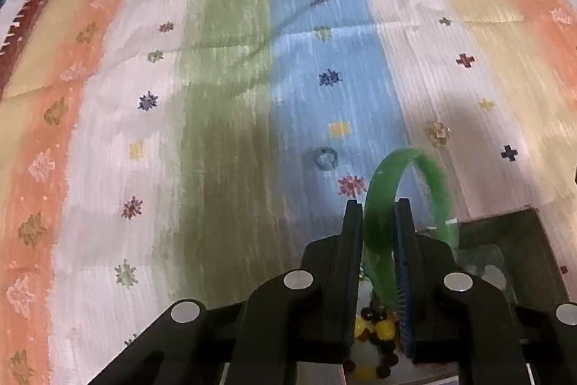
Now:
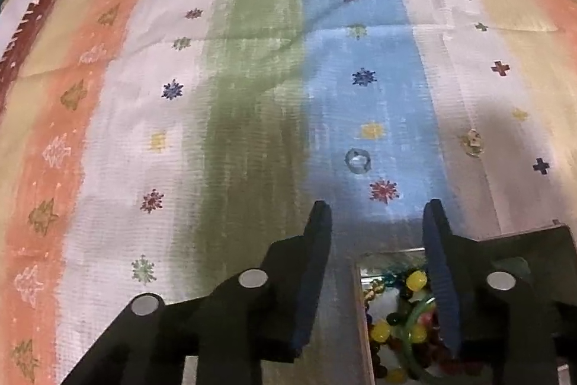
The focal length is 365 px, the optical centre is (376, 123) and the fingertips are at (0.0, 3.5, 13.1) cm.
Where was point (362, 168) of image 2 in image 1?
[330, 165]
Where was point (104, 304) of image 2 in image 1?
[93, 310]
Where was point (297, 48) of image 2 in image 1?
[265, 54]
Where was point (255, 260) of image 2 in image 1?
[231, 259]
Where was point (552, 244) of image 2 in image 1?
[522, 232]
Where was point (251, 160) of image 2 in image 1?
[224, 164]
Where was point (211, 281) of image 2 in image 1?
[191, 281]
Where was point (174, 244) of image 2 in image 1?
[154, 247]
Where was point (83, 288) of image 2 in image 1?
[73, 295]
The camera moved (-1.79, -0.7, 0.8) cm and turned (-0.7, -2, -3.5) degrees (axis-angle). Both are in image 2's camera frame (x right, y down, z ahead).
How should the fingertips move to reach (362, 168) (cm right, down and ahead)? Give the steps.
Same point in image 1: (330, 165)
Lens distortion: small
Without the rotation = (330, 165) rotated by (0.7, 2, 3.5) degrees = (341, 158)
Disparity in x = 341 - 362 = -21 px
Pixels from centre = 341 - 376 = -35 px
Depth = (focal length × move right - pixels from centre × move ahead) / disparity = (365 × (-1.79) - (-35) × 0.8) / (-21) = (-653.35 - (-28)) / (-21) = -625.35 / (-21) = 29.8 cm
Right of the camera = (x - centre x) × depth / focal length = (362 - 376) × 29.8 / 365 = -1.1 cm
Down from the camera = (y - centre y) × depth / focal length = (168 - 123) × 29.8 / 365 = 3.7 cm
From the fingertips = (right, down, depth) - fingertips = (-1.1, 3.7, 29.8) - (0.0, 3.5, 13.1) = (-1.1, 0.2, 16.7) cm
Would the fingertips close on that exact spot? no
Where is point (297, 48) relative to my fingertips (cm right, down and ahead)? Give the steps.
Same point in image 1: (265, 54)
Lens distortion: too large to triangulate
Estimated depth ≈ 35.7 cm
Right of the camera ≈ -8.0 cm
Down from the camera ≈ -7.5 cm
From the fingertips = (right, down, depth) - fingertips = (-8.0, -7.5, 35.7) - (0.0, 3.5, 13.1) = (-8.0, -11.0, 22.6) cm
Would the fingertips close on that exact spot? no
